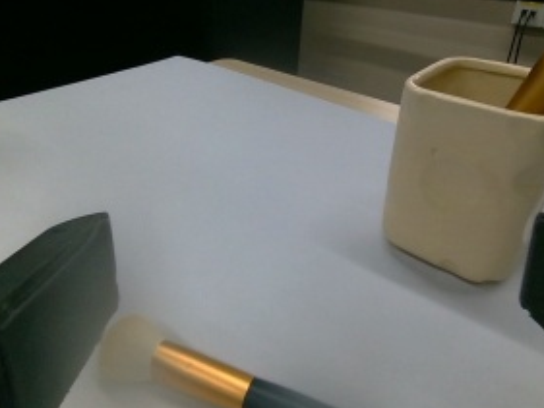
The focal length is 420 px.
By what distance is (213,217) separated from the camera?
306 mm

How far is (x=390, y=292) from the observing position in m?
0.242

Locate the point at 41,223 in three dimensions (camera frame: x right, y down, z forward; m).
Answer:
(-0.164, 0.014, 0.302)

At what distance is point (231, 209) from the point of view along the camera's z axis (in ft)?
1.028

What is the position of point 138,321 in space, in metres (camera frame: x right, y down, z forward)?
(-0.070, 0.062, 0.223)

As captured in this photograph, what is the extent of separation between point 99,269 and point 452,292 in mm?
215

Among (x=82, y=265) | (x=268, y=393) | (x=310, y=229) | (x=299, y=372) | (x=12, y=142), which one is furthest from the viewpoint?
(x=12, y=142)

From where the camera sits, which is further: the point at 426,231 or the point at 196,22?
the point at 196,22

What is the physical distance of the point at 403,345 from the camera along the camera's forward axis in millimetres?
213

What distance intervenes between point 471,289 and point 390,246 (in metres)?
0.055

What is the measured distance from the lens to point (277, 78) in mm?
637

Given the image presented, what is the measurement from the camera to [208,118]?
17.91 inches

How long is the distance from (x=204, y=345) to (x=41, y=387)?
0.158 metres

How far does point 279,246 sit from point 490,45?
4.348ft

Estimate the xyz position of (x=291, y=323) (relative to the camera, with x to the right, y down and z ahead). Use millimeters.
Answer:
(11, 64, 225)

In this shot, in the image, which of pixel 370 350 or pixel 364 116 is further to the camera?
pixel 364 116

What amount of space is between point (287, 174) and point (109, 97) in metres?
0.282

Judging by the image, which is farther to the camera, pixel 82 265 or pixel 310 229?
pixel 310 229

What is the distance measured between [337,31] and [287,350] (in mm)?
1619

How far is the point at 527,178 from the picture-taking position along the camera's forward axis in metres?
0.198

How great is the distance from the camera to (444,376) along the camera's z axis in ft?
0.650

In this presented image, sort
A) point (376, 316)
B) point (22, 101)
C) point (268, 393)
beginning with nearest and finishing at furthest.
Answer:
point (268, 393), point (376, 316), point (22, 101)

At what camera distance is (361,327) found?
0.729 feet
